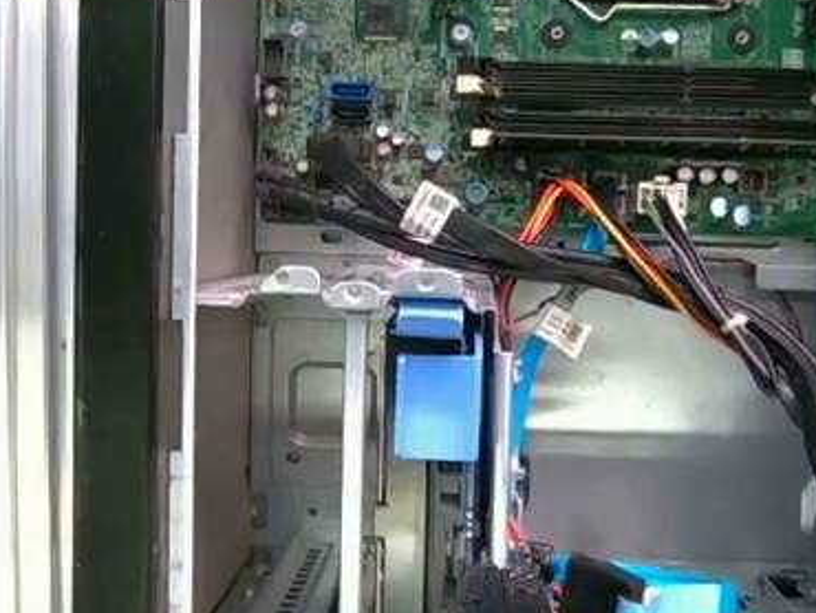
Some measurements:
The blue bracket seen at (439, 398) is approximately 0.9 inches in width.
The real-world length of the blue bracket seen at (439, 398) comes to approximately 1.6 inches.
